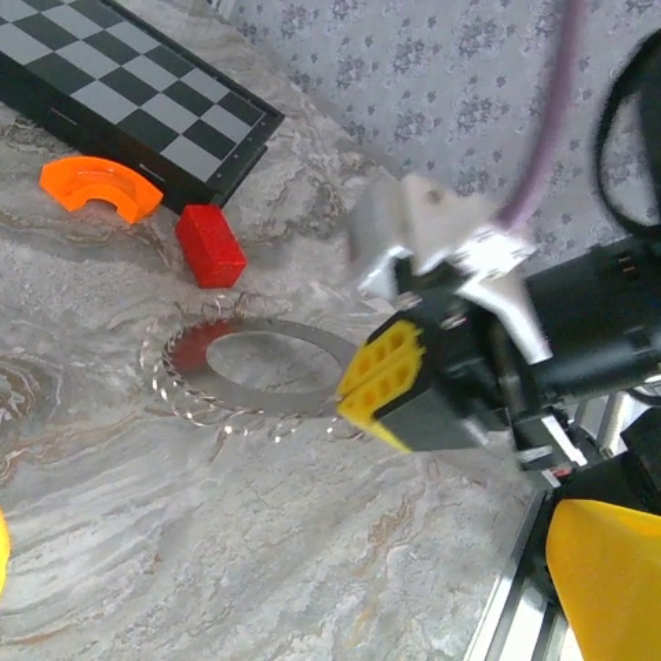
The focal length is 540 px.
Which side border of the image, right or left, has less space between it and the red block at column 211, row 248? Left.
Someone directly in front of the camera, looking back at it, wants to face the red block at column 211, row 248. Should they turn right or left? Right.
